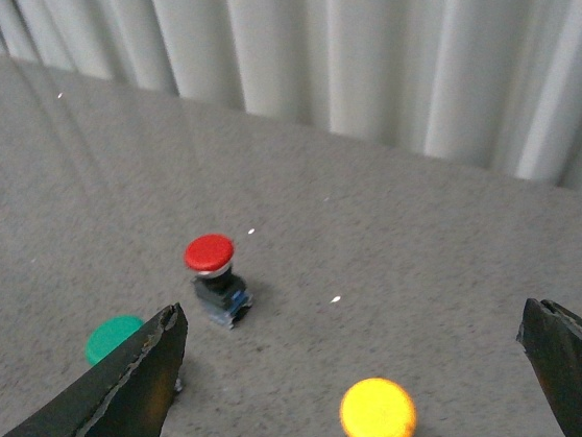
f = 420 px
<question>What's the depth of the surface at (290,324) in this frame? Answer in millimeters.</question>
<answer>354</answer>
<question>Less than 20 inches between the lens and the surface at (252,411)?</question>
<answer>Yep.</answer>
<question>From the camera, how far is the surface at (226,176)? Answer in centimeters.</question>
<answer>53.8</answer>
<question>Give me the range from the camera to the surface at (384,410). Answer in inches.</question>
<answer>8.4</answer>
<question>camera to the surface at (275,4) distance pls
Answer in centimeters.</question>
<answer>55.6</answer>
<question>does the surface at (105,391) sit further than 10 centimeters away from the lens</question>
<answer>Nope.</answer>
